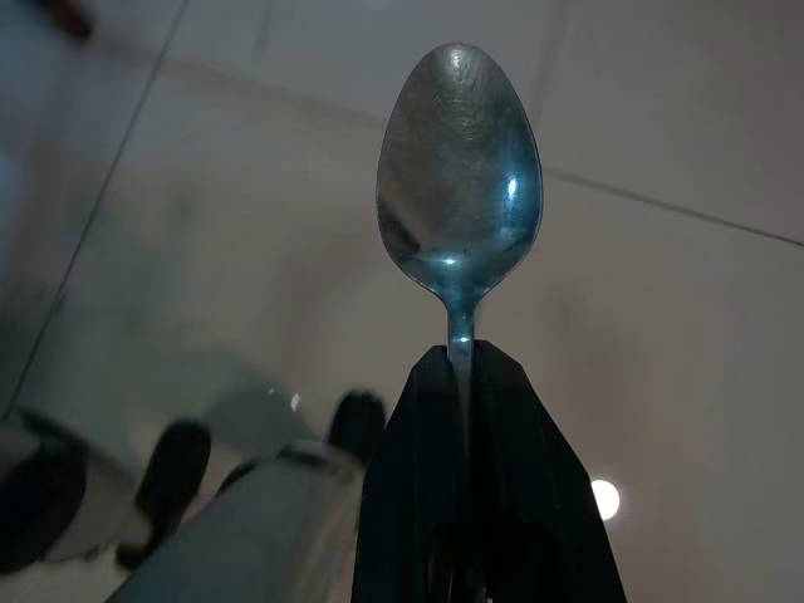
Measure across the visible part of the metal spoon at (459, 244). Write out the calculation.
Physical span ≈ 3.8 cm
Edge pixels: (383, 244), (532, 244)
Apparent span = 532 - 383 = 149 px
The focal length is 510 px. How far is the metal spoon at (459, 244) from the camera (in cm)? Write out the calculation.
Depth = focal length × physical span / apparent span = 510 × 3.8 / 149 = 13.0 cm
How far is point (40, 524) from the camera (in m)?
0.326
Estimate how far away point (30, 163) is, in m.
0.856
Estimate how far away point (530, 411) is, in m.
0.080
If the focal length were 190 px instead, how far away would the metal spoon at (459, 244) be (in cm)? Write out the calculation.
Depth = focal length × physical span / apparent span = 190 × 3.8 / 149 = 4.8 cm
